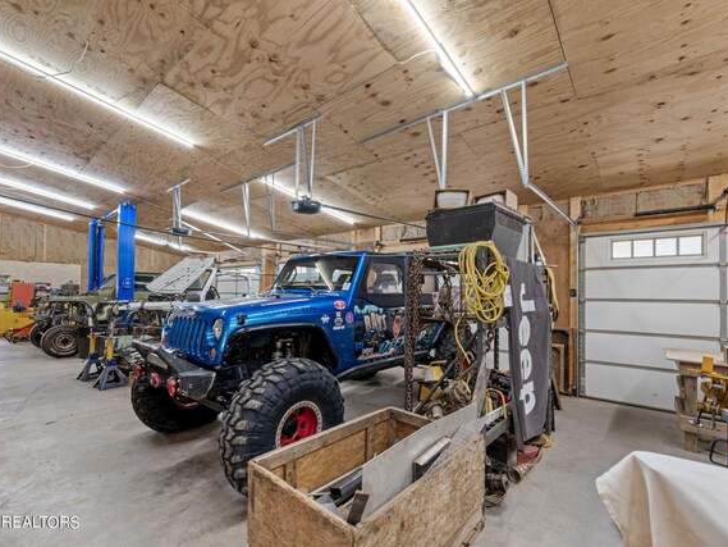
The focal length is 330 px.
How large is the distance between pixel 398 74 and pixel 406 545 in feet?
10.0

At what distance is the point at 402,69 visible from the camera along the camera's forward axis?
2.68 metres

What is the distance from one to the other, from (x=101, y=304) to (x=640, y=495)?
7043 mm

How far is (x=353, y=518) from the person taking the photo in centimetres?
110

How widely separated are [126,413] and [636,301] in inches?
250

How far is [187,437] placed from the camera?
311 cm

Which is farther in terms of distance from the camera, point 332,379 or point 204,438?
point 204,438

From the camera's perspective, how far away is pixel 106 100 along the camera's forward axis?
10.8ft

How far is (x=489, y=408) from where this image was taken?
7.76 feet

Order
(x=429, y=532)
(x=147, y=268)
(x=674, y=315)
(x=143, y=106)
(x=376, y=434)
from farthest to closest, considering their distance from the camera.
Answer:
(x=147, y=268) → (x=674, y=315) → (x=143, y=106) → (x=376, y=434) → (x=429, y=532)

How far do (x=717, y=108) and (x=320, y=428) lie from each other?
169 inches

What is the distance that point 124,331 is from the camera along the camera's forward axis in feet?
17.3

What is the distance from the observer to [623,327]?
4.28 metres

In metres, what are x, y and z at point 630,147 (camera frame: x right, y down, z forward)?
(2.90, -1.36, 3.47)

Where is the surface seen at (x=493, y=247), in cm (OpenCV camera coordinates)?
(86, -17, 214)

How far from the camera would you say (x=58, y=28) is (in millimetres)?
2537

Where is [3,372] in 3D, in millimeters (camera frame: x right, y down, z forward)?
(-5868, 1606, 5551)

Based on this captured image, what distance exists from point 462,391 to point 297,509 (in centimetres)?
160

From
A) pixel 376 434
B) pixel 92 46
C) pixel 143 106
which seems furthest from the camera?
pixel 143 106

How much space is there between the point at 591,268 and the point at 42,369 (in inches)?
351

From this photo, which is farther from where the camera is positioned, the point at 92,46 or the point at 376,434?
the point at 92,46

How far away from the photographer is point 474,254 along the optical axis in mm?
2091

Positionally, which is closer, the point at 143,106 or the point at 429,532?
the point at 429,532
